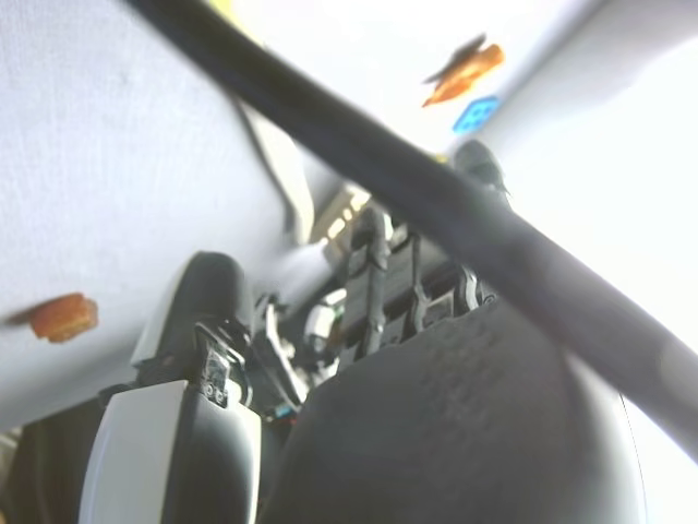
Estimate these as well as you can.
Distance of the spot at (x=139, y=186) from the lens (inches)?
9.2 inches

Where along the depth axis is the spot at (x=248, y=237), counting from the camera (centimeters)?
38.2 centimeters

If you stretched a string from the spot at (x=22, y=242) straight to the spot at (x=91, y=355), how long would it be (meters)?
0.286 meters

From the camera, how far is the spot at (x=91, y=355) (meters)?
0.441 meters

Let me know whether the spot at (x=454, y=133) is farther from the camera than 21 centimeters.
yes

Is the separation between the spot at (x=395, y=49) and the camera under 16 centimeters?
no

